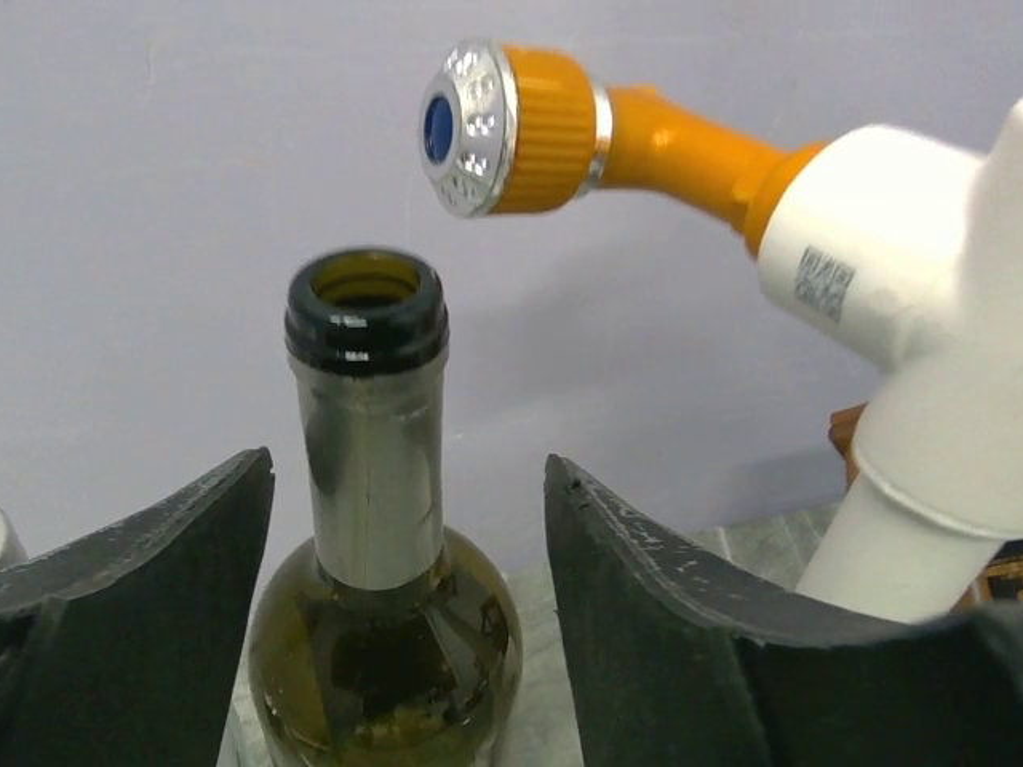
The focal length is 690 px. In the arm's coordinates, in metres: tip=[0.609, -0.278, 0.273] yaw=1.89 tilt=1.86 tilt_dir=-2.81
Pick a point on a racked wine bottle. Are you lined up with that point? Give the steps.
Racked wine bottle: at (384, 631)
Where the gripper would land if lowered vertically: (408, 468)
Gap right in the picture ≈ -0.005 m
Gap up in the picture ≈ -0.015 m
Picture right, in the arm's axes = (cos(yaw), sin(yaw)) = (cos(1.89), sin(1.89)) = (-0.314, 0.949)
Picture up, in the arm's axes = (-sin(yaw), cos(yaw)) = (-0.949, -0.314)
Move = gap right × picture right + gap up × picture up = -0.005 × (-0.314, 0.949) + (-0.015) × (-0.949, -0.314) = (0.016, 0.000) m
Target = tip + move = (0.609, -0.278) + (0.016, 0.000) = (0.625, -0.278) m
Length of the move = √(0.016² + 0.000²) = 0.016 m
Lined up (within 0.02 m)? 0.016 < 0.02, so yes
